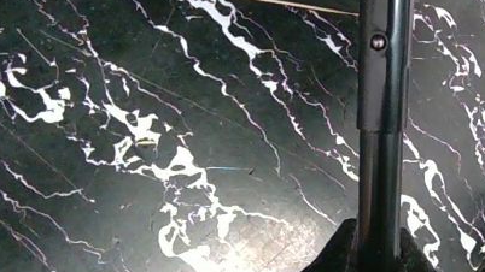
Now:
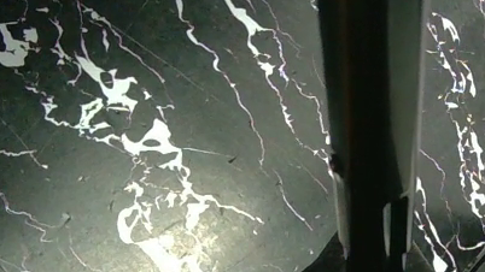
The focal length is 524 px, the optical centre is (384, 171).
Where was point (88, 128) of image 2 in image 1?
[123, 163]
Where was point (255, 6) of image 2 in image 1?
[251, 32]
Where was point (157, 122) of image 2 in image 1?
[180, 149]
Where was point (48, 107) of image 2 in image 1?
[87, 151]
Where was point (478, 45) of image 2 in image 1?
[476, 26]
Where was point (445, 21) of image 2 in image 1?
[439, 10]
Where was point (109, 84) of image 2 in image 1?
[134, 123]
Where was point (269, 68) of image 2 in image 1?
[273, 84]
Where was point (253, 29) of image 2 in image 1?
[253, 53]
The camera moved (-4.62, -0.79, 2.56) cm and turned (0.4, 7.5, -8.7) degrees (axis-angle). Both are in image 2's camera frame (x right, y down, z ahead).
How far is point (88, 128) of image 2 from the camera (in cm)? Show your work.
In image 1: (123, 163)
Lens distortion: small
Without the rotation = (123, 163) rotated by (-0.4, -7.5, 8.7) degrees = (36, 118)
Disparity in x = 36 - 88 = -52 px
Pixels from centre = 36 - 384 = -348 px
Depth = (focal length * move right - pixels from centre * move ahead) / disparity = (524 * (-4.62) - (-348) * 2.56) / (-52) = (-2420.88 - (-890.88)) / (-52) = -1530 / (-52) = 29.4 cm
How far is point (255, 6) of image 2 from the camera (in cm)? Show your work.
In image 1: (251, 32)
Lens distortion: small
Without the rotation = (251, 32) rotated by (-0.4, -7.5, 8.7) degrees = (199, 6)
Disparity in x = 199 - 255 = -56 px
Pixels from centre = 199 - 384 = -185 px
Depth = (focal length * move right - pixels from centre * move ahead) / disparity = (524 * (-4.62) - (-185) * 2.56) / (-56) = (-2420.88 - (-473.6)) / (-56) = -1947.28 / (-56) = 34.8 cm
